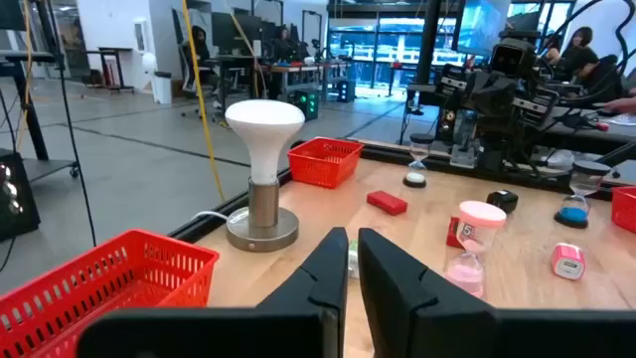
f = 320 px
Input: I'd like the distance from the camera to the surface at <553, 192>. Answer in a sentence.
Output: The surface at <553, 192> sits about 0.64 m away.
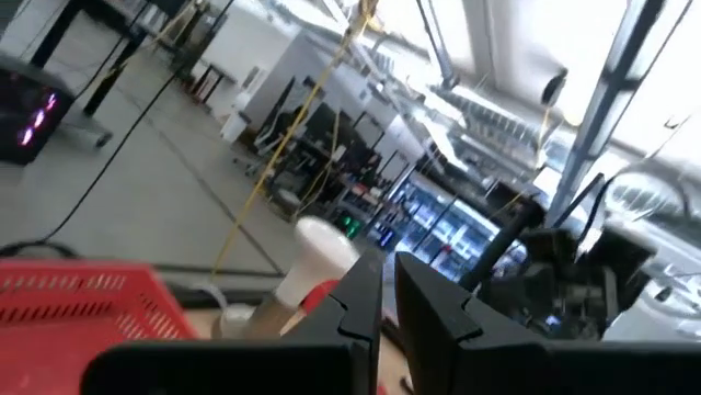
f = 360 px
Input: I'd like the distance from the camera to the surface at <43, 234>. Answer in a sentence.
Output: The surface at <43, 234> sits about 1.62 m away.
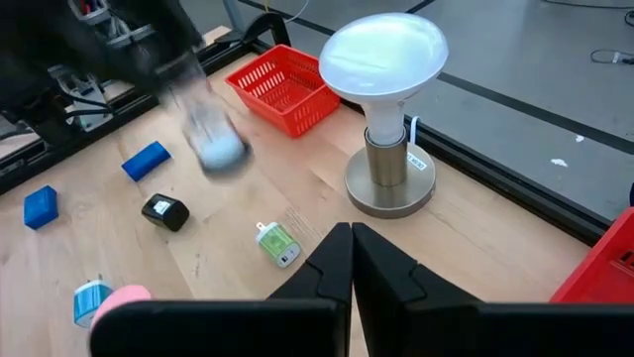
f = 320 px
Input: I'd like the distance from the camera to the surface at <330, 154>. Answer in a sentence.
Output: The surface at <330, 154> sits about 0.41 m away.
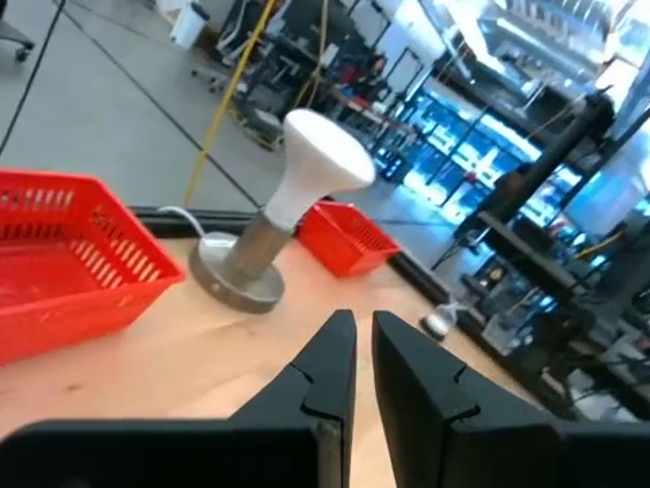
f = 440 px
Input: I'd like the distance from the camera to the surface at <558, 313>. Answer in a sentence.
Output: The surface at <558, 313> sits about 0.69 m away.
